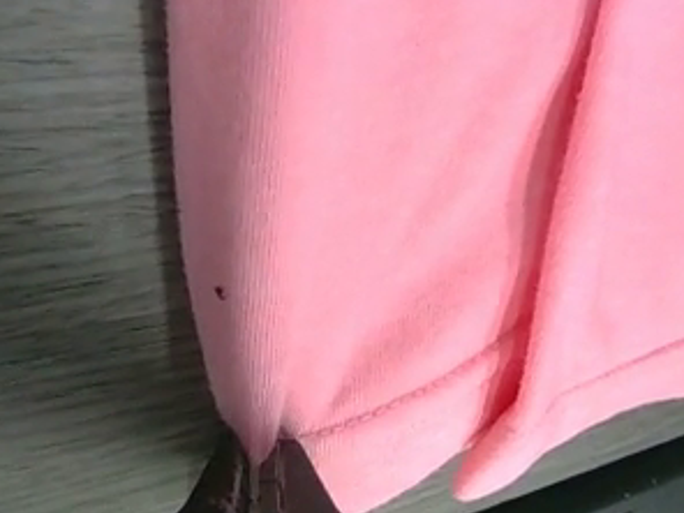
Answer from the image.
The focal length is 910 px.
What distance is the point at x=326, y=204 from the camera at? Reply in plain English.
Depth: 11.9 centimeters.
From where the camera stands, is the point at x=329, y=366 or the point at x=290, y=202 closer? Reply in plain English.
That's the point at x=290, y=202.
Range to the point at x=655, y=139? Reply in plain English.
Close to 15.3 centimeters.
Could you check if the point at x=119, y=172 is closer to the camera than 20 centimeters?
yes
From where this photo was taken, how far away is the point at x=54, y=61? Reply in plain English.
It's about 9.5 centimeters away.
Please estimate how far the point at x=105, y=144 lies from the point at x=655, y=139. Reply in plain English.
Close to 9.2 centimeters.
